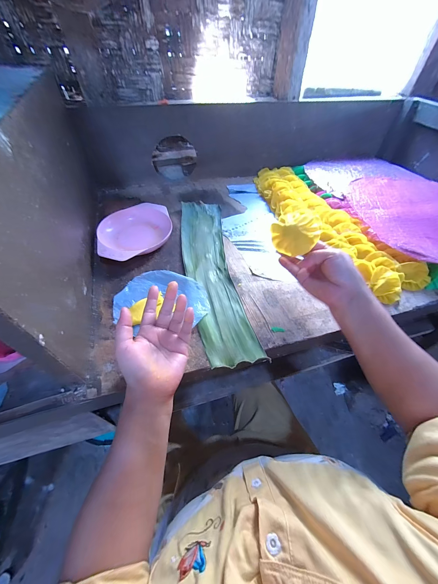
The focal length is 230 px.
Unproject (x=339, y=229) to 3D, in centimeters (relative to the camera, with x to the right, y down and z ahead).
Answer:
(25.6, -13.3, 48.4)

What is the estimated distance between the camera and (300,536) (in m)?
0.193

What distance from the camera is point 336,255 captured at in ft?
1.023

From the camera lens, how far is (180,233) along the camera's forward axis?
50.9cm

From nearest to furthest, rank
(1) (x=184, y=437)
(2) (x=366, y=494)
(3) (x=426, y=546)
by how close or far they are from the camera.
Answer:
(3) (x=426, y=546)
(2) (x=366, y=494)
(1) (x=184, y=437)

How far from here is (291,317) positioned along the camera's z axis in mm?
379

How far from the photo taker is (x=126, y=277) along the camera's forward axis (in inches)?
16.71

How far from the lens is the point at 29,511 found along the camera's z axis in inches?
28.66

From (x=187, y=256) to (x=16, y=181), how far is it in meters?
0.274

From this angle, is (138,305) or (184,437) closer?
(138,305)

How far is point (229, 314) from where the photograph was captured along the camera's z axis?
0.377 meters

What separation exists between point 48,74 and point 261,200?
0.488m

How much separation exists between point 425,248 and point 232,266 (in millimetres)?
367

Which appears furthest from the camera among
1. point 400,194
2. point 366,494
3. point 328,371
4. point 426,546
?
point 328,371

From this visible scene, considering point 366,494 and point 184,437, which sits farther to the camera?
point 184,437

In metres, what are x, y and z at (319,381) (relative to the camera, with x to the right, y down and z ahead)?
(0.456, 0.405, 1.034)

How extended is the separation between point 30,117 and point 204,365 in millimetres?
395

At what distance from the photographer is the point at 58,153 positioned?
0.364 m

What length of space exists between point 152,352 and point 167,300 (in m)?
0.071

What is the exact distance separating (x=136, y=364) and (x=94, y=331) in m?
0.130

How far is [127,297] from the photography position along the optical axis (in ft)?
1.278

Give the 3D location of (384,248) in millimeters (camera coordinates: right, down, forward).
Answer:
(326, -85, 450)

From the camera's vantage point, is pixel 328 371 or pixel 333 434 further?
pixel 328 371
